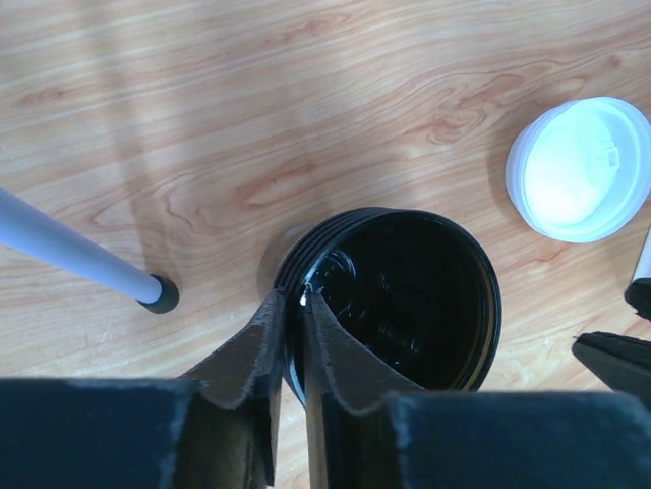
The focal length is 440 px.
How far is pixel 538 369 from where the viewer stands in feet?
1.114

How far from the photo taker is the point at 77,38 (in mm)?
220

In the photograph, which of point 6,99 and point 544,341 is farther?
point 544,341

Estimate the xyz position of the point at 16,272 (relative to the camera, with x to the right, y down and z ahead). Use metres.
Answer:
(-0.165, 0.015, 0.223)

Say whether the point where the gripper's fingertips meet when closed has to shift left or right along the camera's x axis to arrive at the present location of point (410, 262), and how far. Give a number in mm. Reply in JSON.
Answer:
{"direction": "right", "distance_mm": 49}

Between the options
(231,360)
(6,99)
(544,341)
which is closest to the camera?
(231,360)

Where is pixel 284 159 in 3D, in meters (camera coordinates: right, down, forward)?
(-0.025, -0.050, 0.261)

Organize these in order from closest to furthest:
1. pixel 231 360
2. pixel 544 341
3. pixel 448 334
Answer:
pixel 231 360 → pixel 448 334 → pixel 544 341

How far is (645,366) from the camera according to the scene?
0.401 feet

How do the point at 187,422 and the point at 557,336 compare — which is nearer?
the point at 187,422

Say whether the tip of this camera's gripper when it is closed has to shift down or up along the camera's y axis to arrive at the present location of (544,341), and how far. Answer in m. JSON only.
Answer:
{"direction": "down", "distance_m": 0.054}

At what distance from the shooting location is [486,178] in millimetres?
306

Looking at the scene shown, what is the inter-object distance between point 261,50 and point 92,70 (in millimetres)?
93

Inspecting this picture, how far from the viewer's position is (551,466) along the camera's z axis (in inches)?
1.26

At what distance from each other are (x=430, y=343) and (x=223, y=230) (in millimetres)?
132

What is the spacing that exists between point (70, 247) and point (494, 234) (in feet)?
0.876

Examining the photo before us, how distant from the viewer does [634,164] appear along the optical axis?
0.305 metres

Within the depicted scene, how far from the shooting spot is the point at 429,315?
7.84 inches

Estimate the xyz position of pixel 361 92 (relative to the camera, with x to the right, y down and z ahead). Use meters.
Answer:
(0.022, -0.093, 0.272)

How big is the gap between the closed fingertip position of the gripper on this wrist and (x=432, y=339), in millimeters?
77

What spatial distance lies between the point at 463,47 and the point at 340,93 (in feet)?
0.298

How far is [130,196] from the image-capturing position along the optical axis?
23.7 centimetres

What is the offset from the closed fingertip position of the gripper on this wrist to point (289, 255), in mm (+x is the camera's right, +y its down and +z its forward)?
(-3, -15, 14)

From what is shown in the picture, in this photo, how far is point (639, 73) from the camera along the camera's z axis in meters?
0.337

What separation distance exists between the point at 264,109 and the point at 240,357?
0.641 feet

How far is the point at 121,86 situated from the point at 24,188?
0.074m
